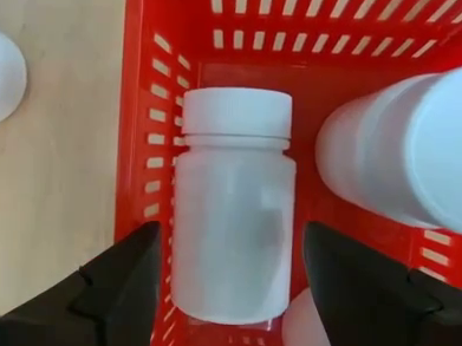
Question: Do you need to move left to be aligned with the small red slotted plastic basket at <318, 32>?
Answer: no

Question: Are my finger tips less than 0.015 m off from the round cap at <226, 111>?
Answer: no

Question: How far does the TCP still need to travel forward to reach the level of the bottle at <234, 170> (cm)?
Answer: 1.1 cm in the pointing direction.

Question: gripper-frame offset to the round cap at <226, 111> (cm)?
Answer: Go 0.4 cm left, 3.3 cm up and 1.6 cm forward.

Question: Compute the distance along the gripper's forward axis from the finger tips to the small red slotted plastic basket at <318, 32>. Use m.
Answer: Still 0.039 m.

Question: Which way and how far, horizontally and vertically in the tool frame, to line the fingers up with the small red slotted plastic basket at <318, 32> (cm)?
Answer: Move 2.7 cm right and 5.5 cm up.

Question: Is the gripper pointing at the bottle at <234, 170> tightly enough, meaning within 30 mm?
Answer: yes

